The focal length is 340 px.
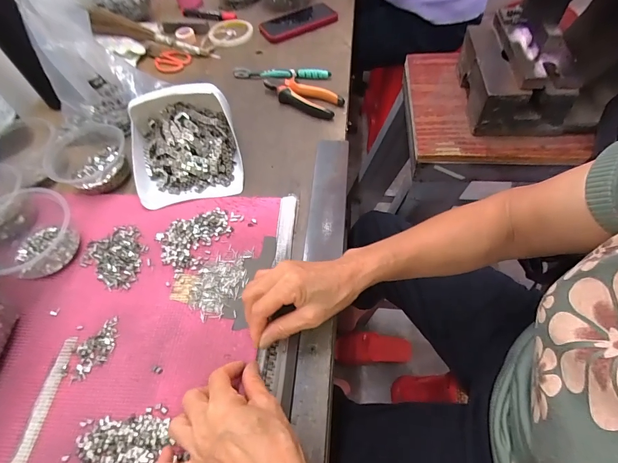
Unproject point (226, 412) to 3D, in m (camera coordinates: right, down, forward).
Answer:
(-0.065, 0.144, 0.271)

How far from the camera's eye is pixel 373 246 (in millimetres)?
384

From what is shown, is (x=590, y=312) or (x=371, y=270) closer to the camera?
(x=590, y=312)

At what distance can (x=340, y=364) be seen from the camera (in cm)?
99.9

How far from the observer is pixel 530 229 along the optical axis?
36.3 cm

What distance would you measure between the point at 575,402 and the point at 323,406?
210mm

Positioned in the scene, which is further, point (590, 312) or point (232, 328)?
point (232, 328)

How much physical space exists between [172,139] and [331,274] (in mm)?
321

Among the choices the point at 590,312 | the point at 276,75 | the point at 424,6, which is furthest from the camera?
the point at 424,6

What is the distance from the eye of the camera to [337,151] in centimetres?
52.3

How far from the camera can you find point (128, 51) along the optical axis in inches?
28.12

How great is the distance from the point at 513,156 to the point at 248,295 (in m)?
0.480

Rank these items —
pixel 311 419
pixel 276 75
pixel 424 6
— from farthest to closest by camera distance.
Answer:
pixel 424 6, pixel 276 75, pixel 311 419

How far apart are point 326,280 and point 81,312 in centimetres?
29.8

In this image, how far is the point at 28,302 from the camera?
41.5cm

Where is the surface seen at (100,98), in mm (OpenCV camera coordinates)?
(-322, -205, 528)

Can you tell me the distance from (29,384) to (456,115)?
0.716 meters

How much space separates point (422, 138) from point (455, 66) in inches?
8.98

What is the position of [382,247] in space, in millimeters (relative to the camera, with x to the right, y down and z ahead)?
(81, 17, 380)

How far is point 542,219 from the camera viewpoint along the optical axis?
34.4cm

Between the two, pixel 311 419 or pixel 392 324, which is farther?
pixel 392 324

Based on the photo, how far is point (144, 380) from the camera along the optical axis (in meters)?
0.359

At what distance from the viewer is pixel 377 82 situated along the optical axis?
134.1cm
